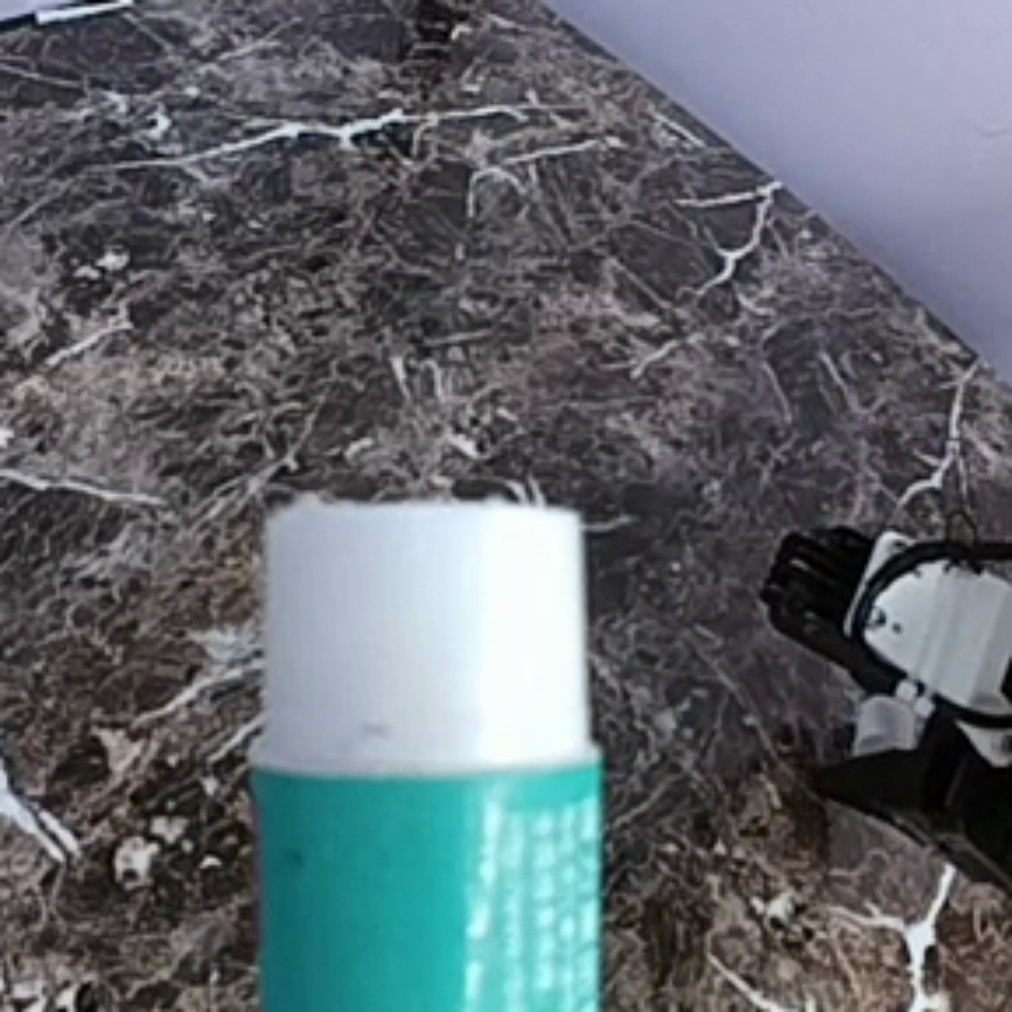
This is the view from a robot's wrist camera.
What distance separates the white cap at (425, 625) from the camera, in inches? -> around 2.9 in
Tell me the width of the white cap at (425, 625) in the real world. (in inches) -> around 0.8 in
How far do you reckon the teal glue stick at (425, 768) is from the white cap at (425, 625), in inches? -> around 0.3 in
